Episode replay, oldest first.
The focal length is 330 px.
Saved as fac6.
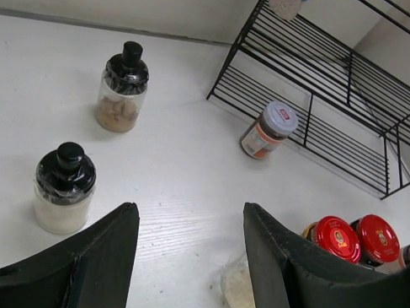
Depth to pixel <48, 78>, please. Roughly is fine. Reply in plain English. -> The depth is 51 cm.
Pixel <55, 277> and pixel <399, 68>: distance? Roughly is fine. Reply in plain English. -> 100 cm
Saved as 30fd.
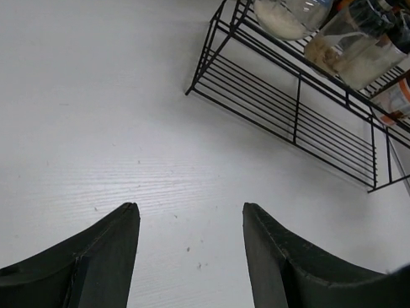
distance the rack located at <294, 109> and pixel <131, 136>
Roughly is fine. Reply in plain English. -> I'd say 35 cm.
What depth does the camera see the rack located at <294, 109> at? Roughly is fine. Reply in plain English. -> 66 cm or so.
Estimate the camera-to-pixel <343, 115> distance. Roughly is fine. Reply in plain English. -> The camera is 74 cm from pixel <343, 115>.
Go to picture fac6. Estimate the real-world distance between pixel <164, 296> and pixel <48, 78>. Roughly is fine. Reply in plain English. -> 37 cm
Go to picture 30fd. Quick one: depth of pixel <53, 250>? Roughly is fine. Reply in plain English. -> 9 cm, roughly.
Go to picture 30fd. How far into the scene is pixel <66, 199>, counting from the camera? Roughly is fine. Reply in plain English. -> The depth is 39 cm.
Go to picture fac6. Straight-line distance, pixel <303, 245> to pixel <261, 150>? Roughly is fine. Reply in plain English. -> Around 49 cm.
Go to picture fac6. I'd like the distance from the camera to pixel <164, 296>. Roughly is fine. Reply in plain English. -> Its depth is about 41 cm.
